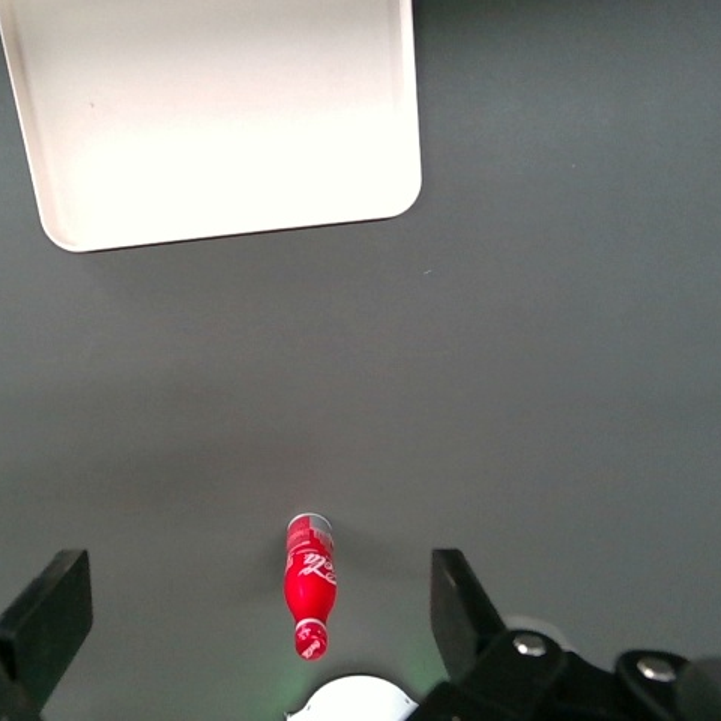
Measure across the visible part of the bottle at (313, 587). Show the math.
Physical size ≈ 5.3 cm
Opposite edges: (283, 587), (337, 587)
Apparent size = 337 - 283 = 54 px
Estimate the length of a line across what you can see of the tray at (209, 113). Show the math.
Physical size ≈ 38.3 cm
Opposite edges: (22, 127), (416, 105)
Apparent size = sqrt((416 - 22)^2 + (127 - 105)^2) = 395 px
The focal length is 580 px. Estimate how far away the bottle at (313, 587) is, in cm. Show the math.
Distance = focal length * physical size / apparent size = 580 * 5.3 / 54 = 56.9 cm
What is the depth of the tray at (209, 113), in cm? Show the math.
Distance = focal length * physical size / apparent size = 580 * 38.3 / 395 = 56.2 cm
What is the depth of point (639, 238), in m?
0.587
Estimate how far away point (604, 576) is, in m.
0.691
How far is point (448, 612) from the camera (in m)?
0.121
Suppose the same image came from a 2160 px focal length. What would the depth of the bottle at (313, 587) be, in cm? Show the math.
Distance = focal length * physical size / apparent size = 2160 * 5.3 / 54 = 212.0 cm
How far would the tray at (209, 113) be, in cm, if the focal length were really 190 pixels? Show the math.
Distance = focal length * physical size / apparent size = 190 * 38.3 / 395 = 18.4 cm
